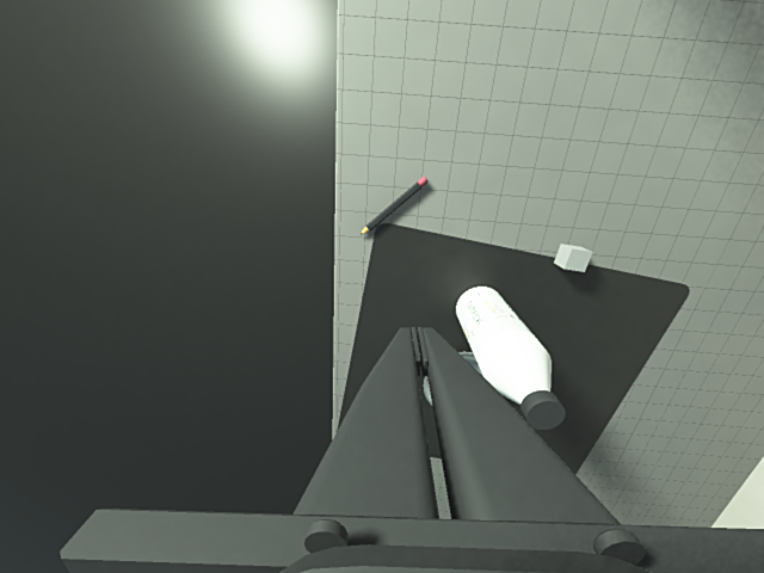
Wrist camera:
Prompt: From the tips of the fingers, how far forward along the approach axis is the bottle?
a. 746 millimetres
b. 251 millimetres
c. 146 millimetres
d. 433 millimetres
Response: c

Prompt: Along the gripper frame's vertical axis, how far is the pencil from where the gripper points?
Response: up by 17 millimetres

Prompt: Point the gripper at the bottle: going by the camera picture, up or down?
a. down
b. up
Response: a

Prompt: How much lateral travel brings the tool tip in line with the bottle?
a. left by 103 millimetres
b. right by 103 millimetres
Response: b

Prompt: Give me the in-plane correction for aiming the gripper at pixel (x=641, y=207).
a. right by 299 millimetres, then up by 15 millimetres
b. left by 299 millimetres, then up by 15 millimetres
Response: a

